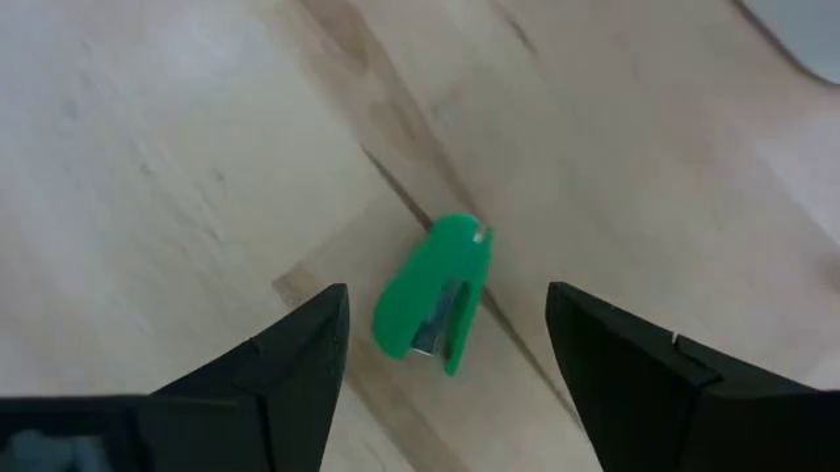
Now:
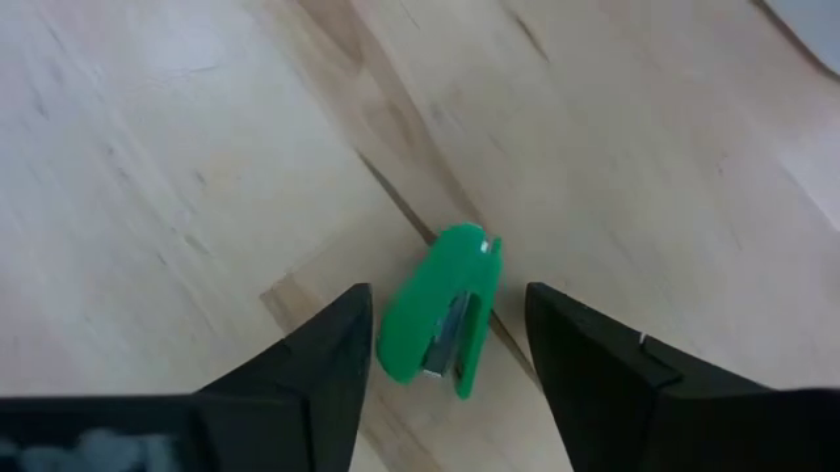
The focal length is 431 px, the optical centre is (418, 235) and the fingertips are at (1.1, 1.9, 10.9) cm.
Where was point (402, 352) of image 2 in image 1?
[395, 331]
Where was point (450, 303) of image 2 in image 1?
[442, 289]
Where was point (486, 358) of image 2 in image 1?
[477, 337]
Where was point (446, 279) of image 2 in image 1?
[440, 266]
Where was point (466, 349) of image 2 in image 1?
[454, 332]
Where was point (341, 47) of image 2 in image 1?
[347, 51]
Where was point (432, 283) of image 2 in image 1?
[428, 265]
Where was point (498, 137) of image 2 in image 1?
[492, 133]
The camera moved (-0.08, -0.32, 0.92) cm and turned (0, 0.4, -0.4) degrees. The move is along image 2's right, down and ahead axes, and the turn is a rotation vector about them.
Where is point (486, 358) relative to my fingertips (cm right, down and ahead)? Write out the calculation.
Match in image 1: (477, 337)
Lens distortion: small
Corrected for the turn = (477, 337) rotated by (0, -0.4, 0.4) degrees = (473, 337)
Shift in y = 337 − 358 = -21 px
Pixels from centre = 337 − 235 = 102 px
Depth = (focal length × move down − pixels from centre × move ahead) / shift = (431 × (-0.32) − 102 × 0.92) / (-21) = (-137.92 − 93.84) / (-21) = -231.76 / (-21) = 11.0 cm
Right of the camera = (x − centre x) × depth / focal length = (486 − 418) × 11.0 / 431 = 1.7 cm
Down from the camera = (y − centre y) × depth / focal length = (358 − 235) × 11.0 / 431 = 3.1 cm
Offset = (right, down, depth) − fingertips = (1.7, 3.1, 11.0) − (1.1, 1.9, 10.9) = (0.6, 1.2, 0.1) cm
Between the fingers? maybe
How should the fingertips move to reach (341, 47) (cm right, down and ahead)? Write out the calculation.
Match in image 1: (347, 51)
Lens distortion: small
Corrected for the turn = (347, 51) rotated by (0, -0.4, 0.4) degrees = (345, 50)
Shift in x = 345 − 341 = 4 px, too small to triangulate
Depth ≈ 11.3 cm
Right of the camera = (x − centre x) × depth / focal length = (341 − 418) × 11.3 / 431 = -2.0 cm
Down from the camera = (y − centre y) × depth / focal length = (47 − 235) × 11.3 / 431 = -4.9 cm
Offset = (right, down, depth) − fingertips = (-2.0, -4.9, 11.3) − (1.1, 1.9, 10.9) = (-3.1, -6.8, 0.4) cm
Between the fingers? no
